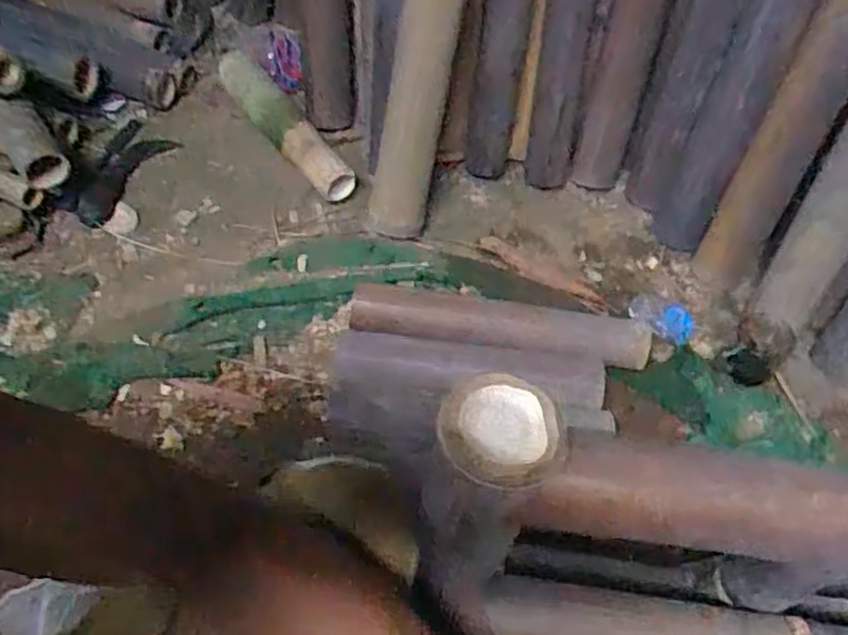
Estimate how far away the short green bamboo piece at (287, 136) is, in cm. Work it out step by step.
Edges: (221, 57), (350, 195)
Real span: about 30.4 cm
Span in pixels = sqrt((350 - 221)^2 + (195 - 57)^2) = 189 px
Focal length: about 720 px
Distance = focal length * real span / span in pixels = 720 * 30.4 / 189 = 115.8 cm
